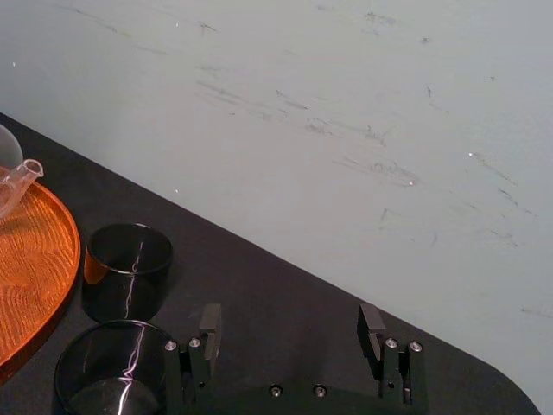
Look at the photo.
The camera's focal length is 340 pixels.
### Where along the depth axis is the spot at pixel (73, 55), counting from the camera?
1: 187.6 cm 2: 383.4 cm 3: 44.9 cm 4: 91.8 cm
3

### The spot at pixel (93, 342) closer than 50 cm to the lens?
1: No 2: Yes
2

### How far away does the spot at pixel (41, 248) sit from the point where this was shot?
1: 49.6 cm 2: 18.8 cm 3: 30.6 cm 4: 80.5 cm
3

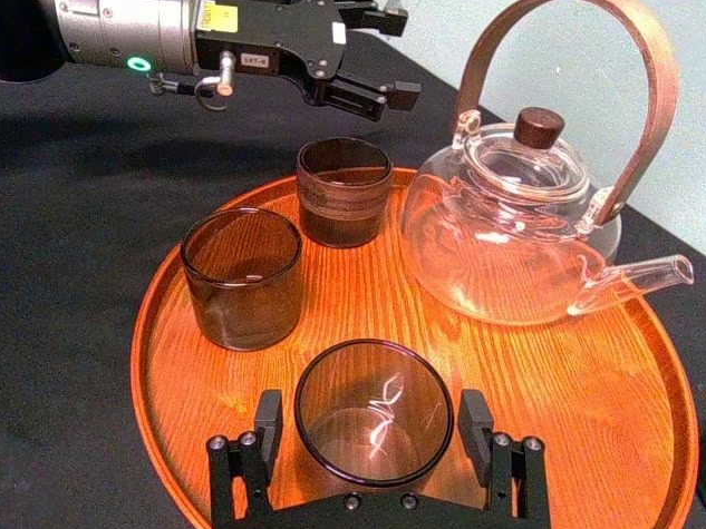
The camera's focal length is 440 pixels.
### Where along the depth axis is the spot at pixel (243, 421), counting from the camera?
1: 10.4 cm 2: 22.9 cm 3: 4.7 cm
2

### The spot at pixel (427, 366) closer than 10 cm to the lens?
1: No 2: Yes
1

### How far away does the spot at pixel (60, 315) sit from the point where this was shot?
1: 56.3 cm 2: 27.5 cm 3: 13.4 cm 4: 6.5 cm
2

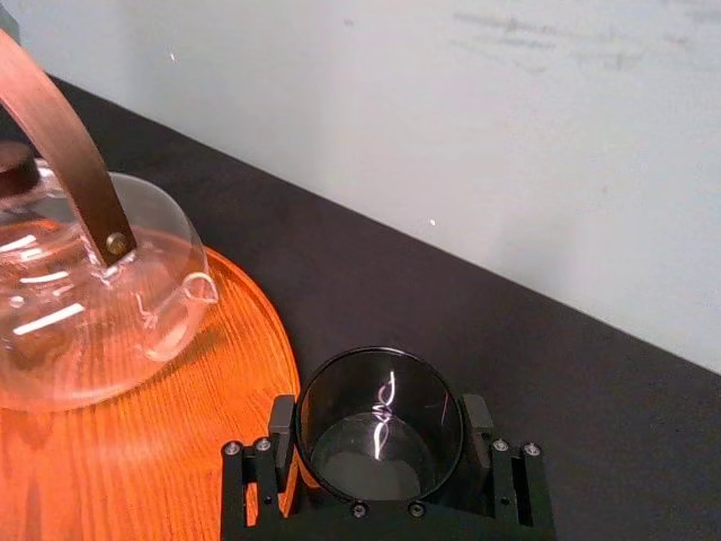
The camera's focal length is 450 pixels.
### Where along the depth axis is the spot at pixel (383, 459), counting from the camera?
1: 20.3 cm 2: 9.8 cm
1

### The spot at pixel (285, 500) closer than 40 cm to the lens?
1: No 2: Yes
2

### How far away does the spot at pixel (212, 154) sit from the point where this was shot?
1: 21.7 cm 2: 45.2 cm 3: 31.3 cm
2

